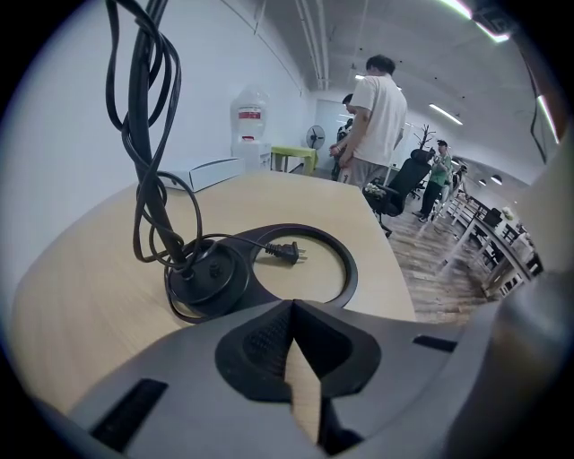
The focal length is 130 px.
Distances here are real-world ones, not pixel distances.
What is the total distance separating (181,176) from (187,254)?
0.297 m

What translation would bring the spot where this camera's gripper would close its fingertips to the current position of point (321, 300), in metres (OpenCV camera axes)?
(0.026, 0.020, 0.022)

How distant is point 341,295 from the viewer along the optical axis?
131 mm

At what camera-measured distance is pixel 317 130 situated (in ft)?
11.662

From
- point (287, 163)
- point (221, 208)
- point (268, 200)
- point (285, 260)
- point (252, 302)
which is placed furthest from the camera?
point (287, 163)

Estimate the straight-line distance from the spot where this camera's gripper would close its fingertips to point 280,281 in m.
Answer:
0.042

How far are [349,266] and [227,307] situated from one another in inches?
5.73

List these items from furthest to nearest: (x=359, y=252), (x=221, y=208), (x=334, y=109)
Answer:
1. (x=334, y=109)
2. (x=221, y=208)
3. (x=359, y=252)

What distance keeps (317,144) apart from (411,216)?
10.927 feet

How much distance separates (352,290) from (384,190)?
1399 mm

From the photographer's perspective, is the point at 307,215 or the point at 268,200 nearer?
the point at 307,215

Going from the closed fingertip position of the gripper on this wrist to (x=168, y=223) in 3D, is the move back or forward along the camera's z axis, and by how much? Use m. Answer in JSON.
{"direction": "back", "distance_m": 0.035}

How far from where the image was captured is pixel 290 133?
2.497 meters

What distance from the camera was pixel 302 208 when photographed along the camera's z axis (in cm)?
29.6

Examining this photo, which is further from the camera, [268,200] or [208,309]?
[268,200]

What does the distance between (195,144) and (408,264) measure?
2.222 metres

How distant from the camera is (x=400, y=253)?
52.12 inches

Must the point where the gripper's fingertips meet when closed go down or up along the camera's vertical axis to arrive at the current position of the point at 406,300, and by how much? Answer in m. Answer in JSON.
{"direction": "down", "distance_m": 0.037}

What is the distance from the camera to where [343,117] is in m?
3.279

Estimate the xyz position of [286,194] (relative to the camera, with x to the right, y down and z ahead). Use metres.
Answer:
(-0.007, -0.096, 0.348)

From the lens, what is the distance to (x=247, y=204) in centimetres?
28.6

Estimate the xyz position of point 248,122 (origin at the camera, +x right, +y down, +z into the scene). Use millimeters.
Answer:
(-350, -951, 966)

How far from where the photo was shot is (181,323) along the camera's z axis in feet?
0.309

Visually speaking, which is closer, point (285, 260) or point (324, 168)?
point (285, 260)

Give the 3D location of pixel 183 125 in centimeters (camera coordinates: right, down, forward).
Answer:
(-64.9, -65.5, 57.5)

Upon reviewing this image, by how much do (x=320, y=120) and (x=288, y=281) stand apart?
501.6cm

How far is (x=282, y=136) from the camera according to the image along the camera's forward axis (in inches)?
85.22
